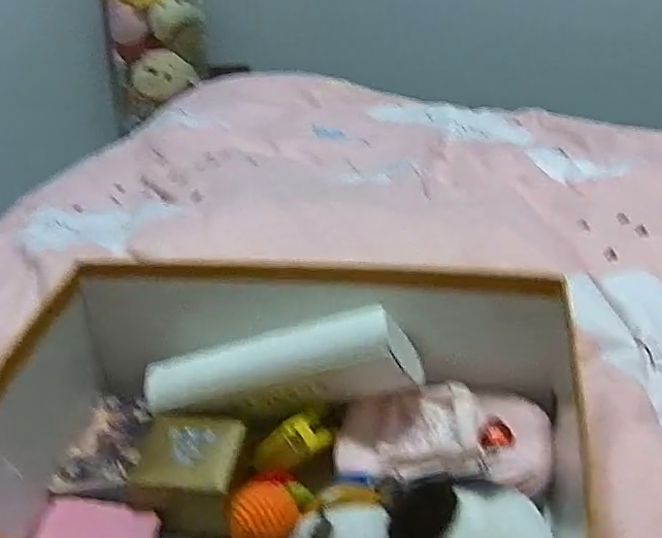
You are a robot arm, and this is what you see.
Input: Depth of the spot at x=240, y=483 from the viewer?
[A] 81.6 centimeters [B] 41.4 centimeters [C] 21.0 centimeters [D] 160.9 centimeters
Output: B
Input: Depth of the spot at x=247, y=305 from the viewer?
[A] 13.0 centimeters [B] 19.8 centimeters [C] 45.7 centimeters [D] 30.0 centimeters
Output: C
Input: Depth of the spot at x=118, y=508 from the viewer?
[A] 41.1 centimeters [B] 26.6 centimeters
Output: A
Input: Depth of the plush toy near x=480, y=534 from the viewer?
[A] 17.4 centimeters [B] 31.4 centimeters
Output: B
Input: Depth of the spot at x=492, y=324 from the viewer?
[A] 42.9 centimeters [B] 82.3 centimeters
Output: A
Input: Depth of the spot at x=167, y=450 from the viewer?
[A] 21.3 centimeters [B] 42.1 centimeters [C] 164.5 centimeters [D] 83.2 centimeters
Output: B
